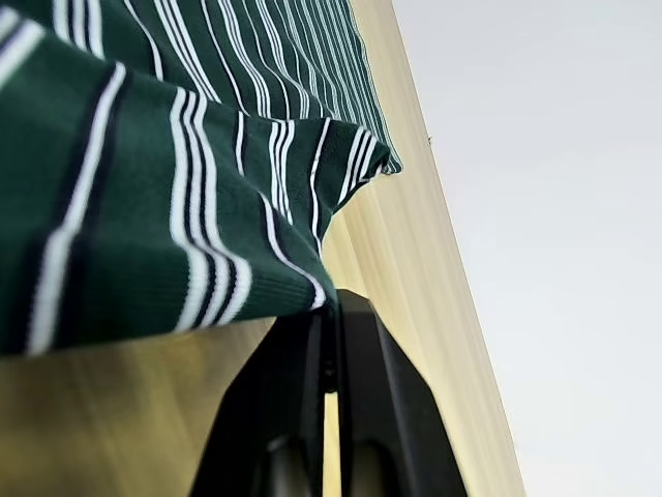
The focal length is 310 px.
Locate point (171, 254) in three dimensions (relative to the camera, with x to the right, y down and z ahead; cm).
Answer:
(-4.3, -0.4, 8.4)

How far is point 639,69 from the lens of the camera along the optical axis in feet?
1.596

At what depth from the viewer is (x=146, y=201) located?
3.40 inches

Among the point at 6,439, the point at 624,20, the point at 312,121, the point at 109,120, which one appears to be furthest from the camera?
the point at 624,20

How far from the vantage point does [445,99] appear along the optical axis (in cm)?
61.0

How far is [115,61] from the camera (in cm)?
9.5

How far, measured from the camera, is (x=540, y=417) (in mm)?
647

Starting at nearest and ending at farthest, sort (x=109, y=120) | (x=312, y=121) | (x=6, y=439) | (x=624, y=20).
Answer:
(x=6, y=439)
(x=109, y=120)
(x=312, y=121)
(x=624, y=20)

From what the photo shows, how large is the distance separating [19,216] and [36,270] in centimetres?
1.2

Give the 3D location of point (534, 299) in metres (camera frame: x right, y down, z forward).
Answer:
(0.394, 0.061, 0.611)

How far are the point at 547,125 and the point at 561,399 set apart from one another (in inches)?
20.48

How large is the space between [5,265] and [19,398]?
0.028m

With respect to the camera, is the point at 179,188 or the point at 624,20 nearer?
the point at 179,188

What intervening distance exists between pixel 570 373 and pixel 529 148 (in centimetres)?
43.4

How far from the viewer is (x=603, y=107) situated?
20.19 inches

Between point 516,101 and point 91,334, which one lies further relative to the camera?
point 516,101

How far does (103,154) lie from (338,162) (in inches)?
4.52

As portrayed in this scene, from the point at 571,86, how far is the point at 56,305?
2.374ft

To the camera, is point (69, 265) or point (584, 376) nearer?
point (69, 265)

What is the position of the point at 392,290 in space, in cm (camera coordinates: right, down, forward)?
(5.2, 1.9, 26.5)

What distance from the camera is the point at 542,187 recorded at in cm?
57.0

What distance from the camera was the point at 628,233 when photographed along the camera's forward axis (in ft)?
1.725

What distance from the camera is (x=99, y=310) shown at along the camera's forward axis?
0.073 m
